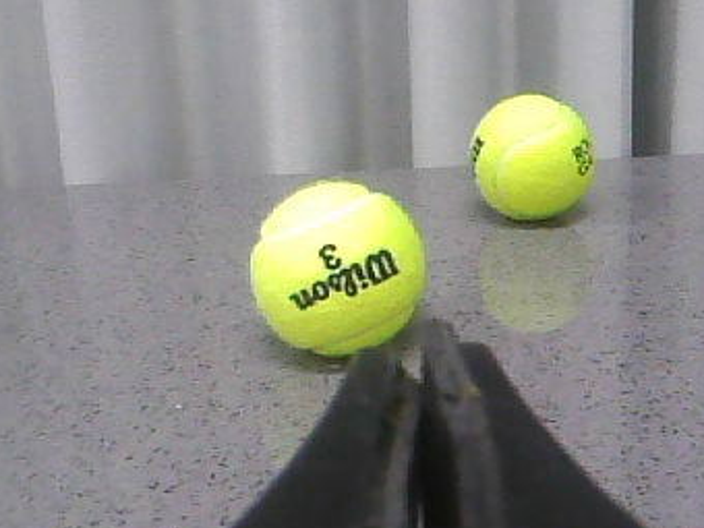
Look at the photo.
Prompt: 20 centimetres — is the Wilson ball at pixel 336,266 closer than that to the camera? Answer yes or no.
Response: no

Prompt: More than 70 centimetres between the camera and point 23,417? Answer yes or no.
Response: no

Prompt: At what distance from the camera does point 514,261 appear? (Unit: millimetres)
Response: 496

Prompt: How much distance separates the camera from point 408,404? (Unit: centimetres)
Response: 11.1

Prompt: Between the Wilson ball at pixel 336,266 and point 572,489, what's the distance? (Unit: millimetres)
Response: 290

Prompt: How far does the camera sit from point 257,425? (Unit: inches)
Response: 14.2

